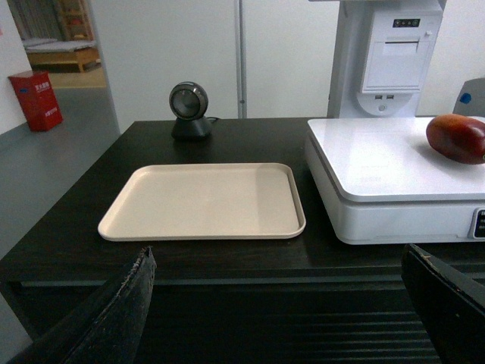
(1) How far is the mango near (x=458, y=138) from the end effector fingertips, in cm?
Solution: 41.2 cm away.
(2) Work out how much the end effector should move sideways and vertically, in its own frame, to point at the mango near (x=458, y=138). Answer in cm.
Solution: You'd move 26.8 cm right and 7.7 cm down.
